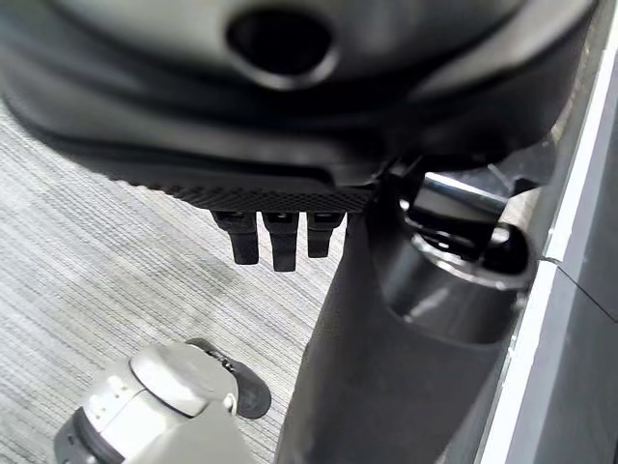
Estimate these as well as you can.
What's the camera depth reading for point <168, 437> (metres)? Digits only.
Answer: 0.184
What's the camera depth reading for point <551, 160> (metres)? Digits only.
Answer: 0.068
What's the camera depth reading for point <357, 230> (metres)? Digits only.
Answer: 0.082
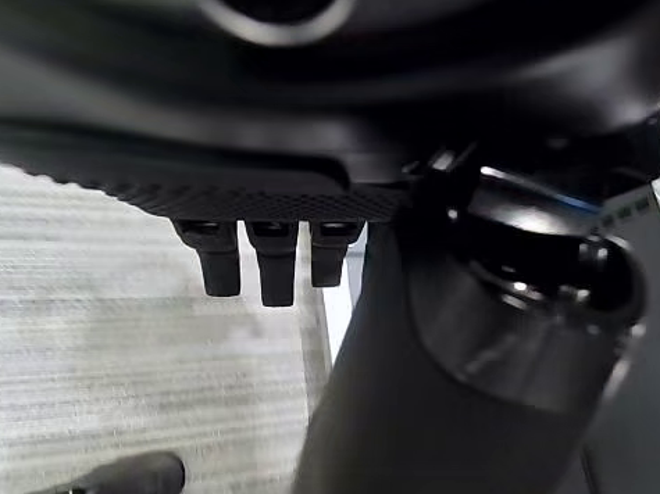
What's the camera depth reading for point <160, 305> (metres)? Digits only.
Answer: 0.610
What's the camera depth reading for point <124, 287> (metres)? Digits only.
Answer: 0.604
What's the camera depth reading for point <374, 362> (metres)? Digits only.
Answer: 0.088
